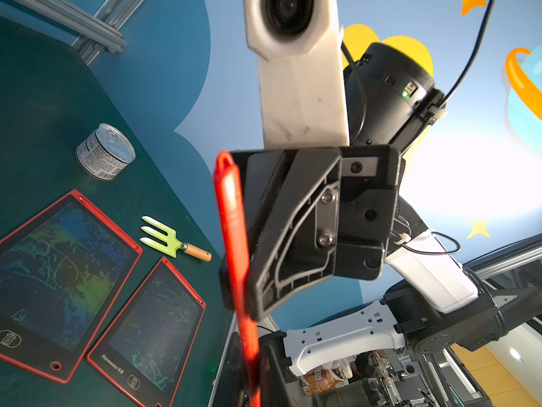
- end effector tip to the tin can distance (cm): 41
